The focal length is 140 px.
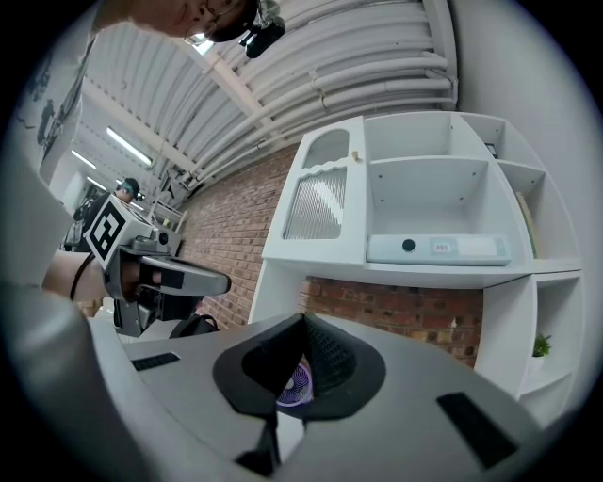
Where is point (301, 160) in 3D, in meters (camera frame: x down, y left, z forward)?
(-0.328, 0.012, 0.557)

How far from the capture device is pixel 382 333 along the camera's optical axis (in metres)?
0.070

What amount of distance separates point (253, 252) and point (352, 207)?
33.31 inches

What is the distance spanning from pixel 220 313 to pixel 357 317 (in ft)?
3.166

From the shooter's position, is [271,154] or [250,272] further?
[271,154]

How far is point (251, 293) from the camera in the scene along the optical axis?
0.864 m

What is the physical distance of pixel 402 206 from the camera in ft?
1.723

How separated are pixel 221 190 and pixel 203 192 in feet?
3.339

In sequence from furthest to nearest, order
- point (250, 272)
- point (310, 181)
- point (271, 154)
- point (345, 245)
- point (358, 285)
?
point (271, 154), point (250, 272), point (358, 285), point (310, 181), point (345, 245)

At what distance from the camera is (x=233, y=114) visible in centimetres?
147.4

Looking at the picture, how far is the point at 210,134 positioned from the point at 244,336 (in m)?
2.922

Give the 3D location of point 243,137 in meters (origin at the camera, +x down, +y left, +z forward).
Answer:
(-1.240, 0.747, 1.469)

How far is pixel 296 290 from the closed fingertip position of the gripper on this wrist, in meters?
0.523

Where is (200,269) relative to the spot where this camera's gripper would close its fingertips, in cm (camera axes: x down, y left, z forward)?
(-2.0, 9.9, 1.9)

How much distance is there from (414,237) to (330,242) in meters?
0.188

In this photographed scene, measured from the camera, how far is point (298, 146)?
1.368 meters

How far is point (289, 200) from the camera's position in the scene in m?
0.481

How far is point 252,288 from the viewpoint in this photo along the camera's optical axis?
87.8 centimetres

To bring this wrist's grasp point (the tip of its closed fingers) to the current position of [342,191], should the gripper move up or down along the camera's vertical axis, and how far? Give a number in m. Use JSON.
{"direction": "up", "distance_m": 0.187}

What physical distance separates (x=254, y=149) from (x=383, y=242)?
182.2 cm

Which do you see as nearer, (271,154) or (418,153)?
(418,153)

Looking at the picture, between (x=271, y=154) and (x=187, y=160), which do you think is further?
(x=187, y=160)

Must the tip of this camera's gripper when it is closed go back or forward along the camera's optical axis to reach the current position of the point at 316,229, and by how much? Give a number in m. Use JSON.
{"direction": "forward", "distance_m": 0.281}

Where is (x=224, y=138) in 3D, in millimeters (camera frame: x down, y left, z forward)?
(-1243, 991, 1432)

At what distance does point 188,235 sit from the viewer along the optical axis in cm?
195.3

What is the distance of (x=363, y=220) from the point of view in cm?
32.0

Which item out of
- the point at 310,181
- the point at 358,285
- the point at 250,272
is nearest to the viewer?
the point at 310,181
